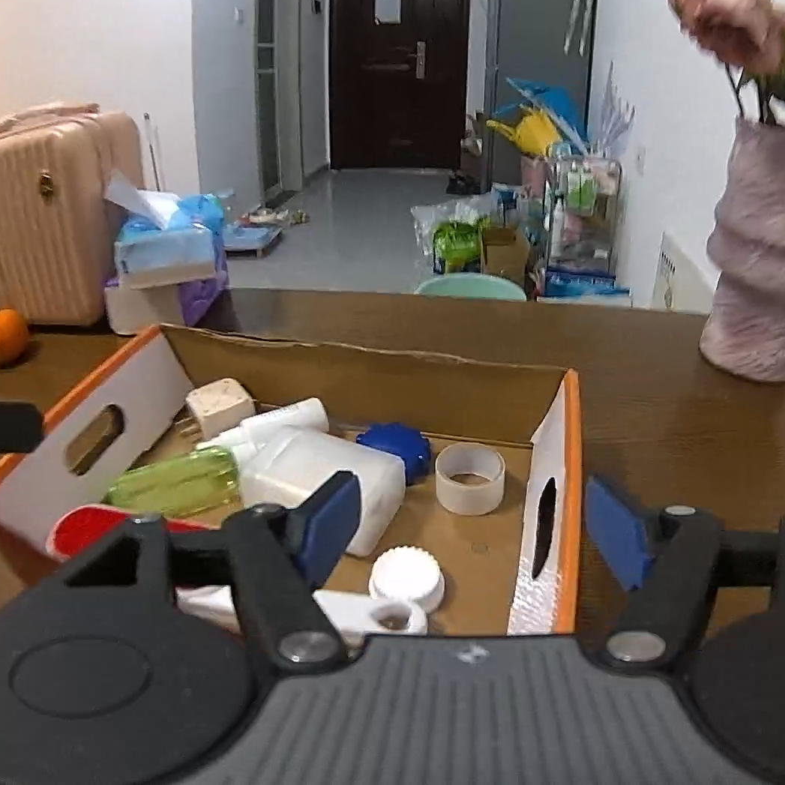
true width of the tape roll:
4.3 cm.
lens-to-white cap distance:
27.8 cm.
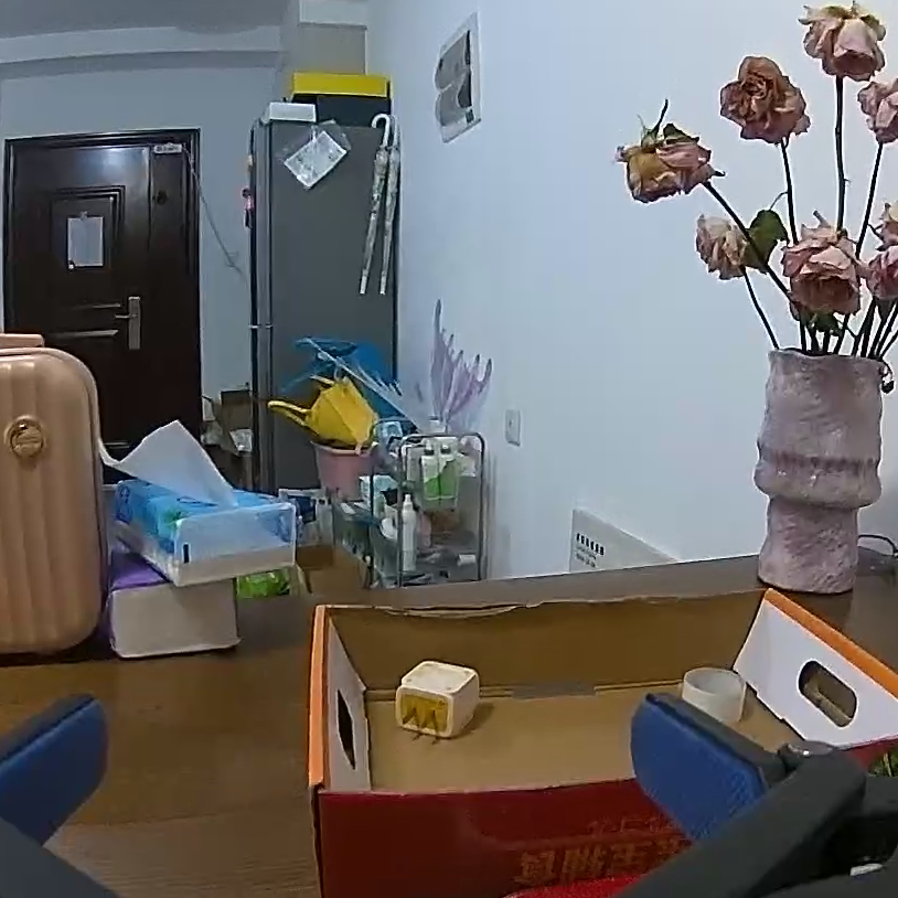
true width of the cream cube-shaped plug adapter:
5.3 cm.
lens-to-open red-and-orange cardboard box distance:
33.1 cm.
